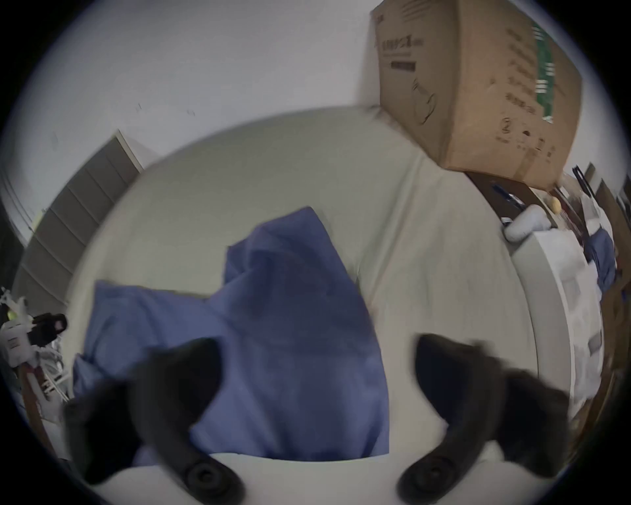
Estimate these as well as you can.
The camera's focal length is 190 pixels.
> Estimate the camera's range to point (359, 395). Answer in cm. Just the number.
13.3
> Give me the range from the camera to point (323, 108). Answer in cm. Just the number.
64.1
> How much greater is the camera distance to point (163, 197) than to point (205, 235)? Answer in cm. Just the number.
13.2
> Where along the depth axis is point (417, 117), counting from the camera? Answer in cm. Just the number.
36.8
> Which of these two is further from the camera: point (410, 192), point (318, 347)?
point (410, 192)
> Kindly provide the distance between point (318, 347) and point (163, 197). Answer in cm. Just the number.
56.9
